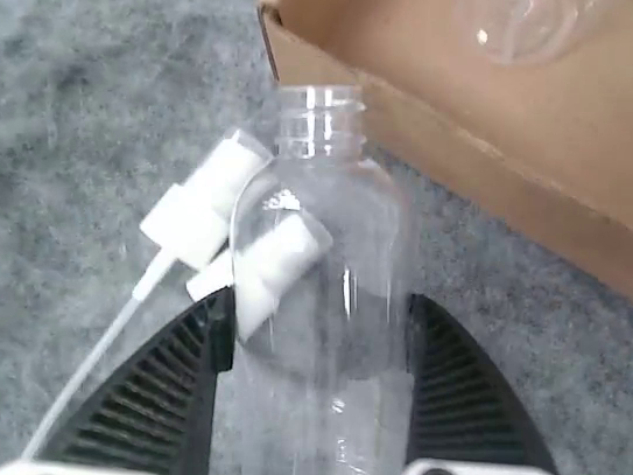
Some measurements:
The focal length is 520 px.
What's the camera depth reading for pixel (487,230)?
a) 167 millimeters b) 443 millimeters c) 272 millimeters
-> a) 167 millimeters
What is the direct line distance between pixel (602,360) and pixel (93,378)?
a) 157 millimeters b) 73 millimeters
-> a) 157 millimeters
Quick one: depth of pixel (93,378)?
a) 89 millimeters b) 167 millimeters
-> b) 167 millimeters
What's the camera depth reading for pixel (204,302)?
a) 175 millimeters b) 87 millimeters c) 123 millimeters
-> c) 123 millimeters
